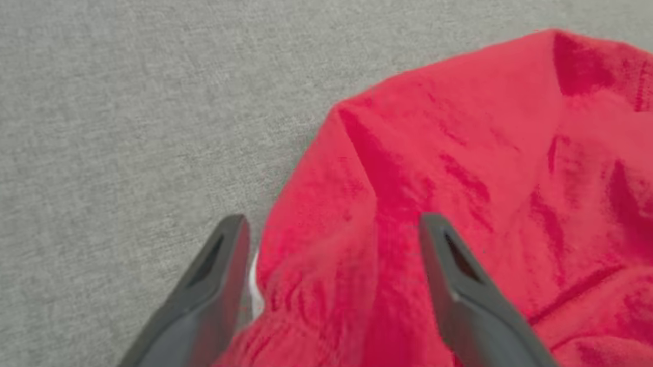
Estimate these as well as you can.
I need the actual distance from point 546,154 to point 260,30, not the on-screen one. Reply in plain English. Going straight from point 546,154 to point 260,30 covers 13.9 centimeters.
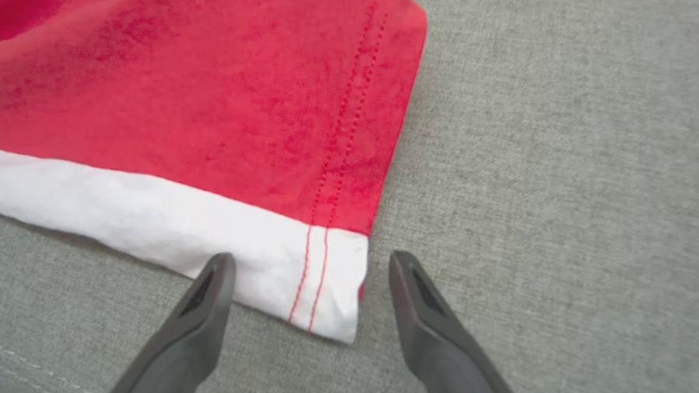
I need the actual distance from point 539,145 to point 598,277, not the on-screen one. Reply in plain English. Going straight from point 539,145 to point 598,277 covers 4.8 centimeters.
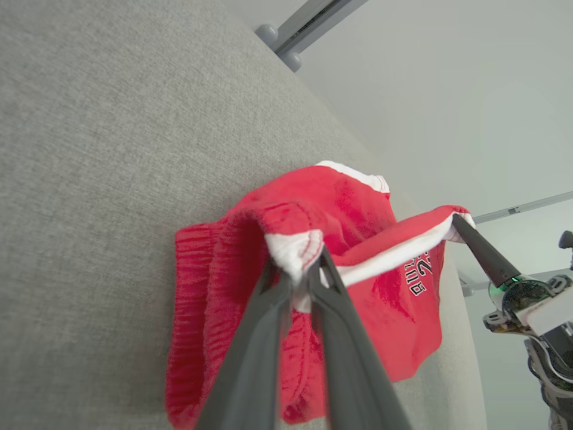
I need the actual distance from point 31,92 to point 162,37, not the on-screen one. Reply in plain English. Going straight from point 31,92 to point 162,37 covers 9.7 centimeters.
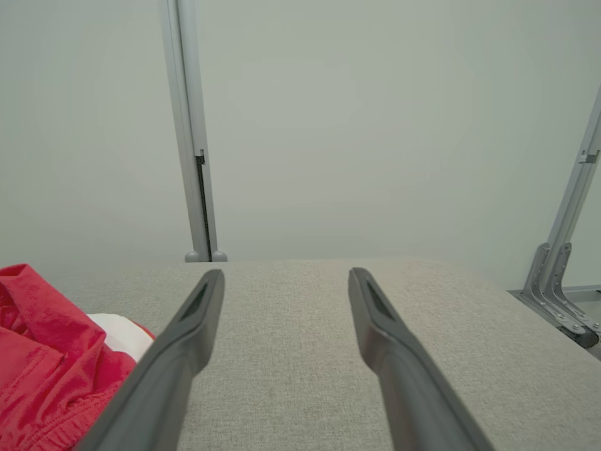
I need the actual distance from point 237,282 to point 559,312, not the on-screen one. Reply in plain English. Going straight from point 237,282 to point 559,312 covers 99.3 centimeters.
